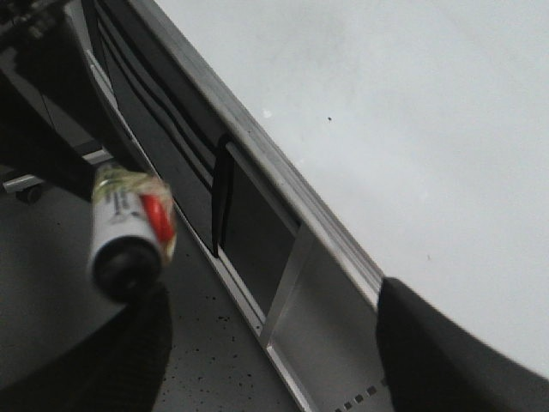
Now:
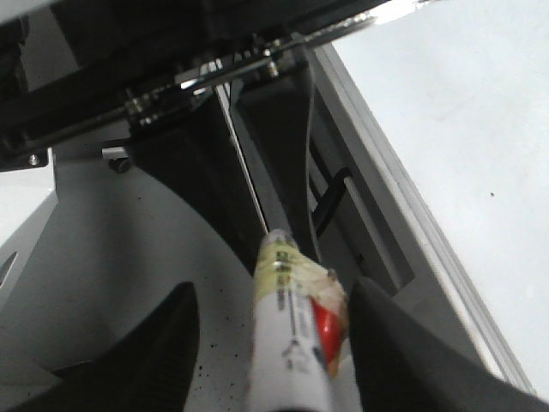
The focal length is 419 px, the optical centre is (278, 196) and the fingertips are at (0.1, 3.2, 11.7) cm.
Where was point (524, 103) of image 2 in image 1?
[340, 23]
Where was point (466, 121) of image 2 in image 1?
[294, 54]
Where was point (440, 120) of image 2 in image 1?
[273, 60]
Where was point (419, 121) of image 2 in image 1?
[255, 66]
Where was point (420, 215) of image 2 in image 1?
[273, 156]
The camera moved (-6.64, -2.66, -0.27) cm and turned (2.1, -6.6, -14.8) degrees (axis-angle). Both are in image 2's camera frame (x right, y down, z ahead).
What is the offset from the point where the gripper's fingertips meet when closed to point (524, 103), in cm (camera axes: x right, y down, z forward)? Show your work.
Same point in image 1: (340, 23)
Lens distortion: small
With the camera's turn undone = (340, 23) rotated by (-2.1, 6.6, 14.8) degrees = (430, 64)
Shift in x = 430 − 524 = -94 px
Pixels from centre = 430 − 278 = 152 px
Depth = (focal length × move right − pixels from centre × move ahead) / shift = (419 × (-6.64) − 152 × (-0.27)) / (-94) = (-2782.16 − (-41.04)) / (-94) = -2741.12 / (-94) = 29.2 cm
Right of the camera ≈ 17.0 cm
Down from the camera ≈ -6.4 cm
Offset = (right, down, depth) − fingertips = (17.0, -6.4, 29.2) − (0.1, 3.2, 11.7) = (16.9, -9.6, 17.5) cm
Between the fingers? no
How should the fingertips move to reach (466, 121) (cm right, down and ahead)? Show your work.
Same point in image 1: (294, 54)
Lens distortion: small
With the camera's turn undone = (294, 54) rotated by (-2.1, 6.6, 14.8) degrees = (376, 84)
Shift in x = 376 − 466 = -90 px
Pixels from centre = 376 − 278 = 98 px
Depth = (focal length × move right − pixels from centre × move ahead) / shift = (419 × (-6.64) − 98 × (-0.27)) / (-90) = (-2782.16 − (-26.46)) / (-90) = -2755.7 / (-90) = 30.6 cm
Right of the camera = (x − centre x) × depth / focal length = (466 − 278) × 30.6 / 419 = 13.7 cm
Down from the camera = (y − centre y) × depth / focal length = (121 − 196) × 30.6 / 419 = -5.5 cm
Offset = (right, down, depth) − fingertips = (13.7, -5.5, 30.6) − (0.1, 3.2, 11.7) = (13.6, -8.7, 18.9) cm
Between the fingers? no
